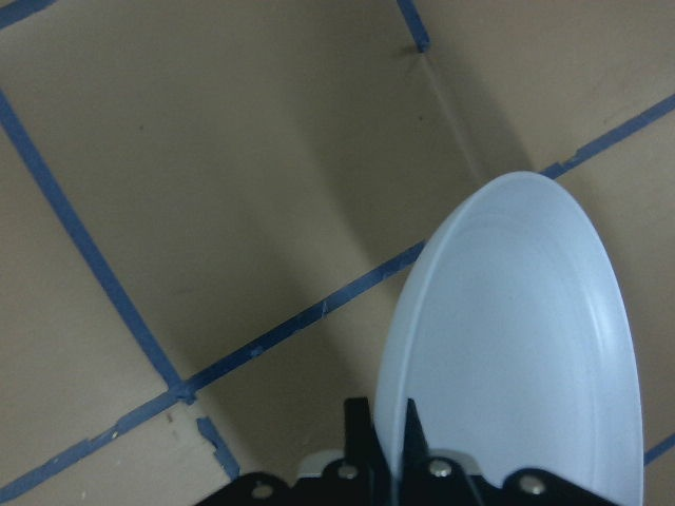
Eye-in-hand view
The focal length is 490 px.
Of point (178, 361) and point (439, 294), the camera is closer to point (439, 294).
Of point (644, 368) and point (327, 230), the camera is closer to point (327, 230).
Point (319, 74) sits 30.6 cm from the camera.
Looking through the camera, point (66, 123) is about 28.4 cm away.
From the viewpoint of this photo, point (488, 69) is 32.4 cm away.
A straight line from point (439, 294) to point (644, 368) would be 26.5 cm long.
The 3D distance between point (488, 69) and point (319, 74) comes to 11.4 cm.
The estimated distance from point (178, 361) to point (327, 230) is 12.6 cm.
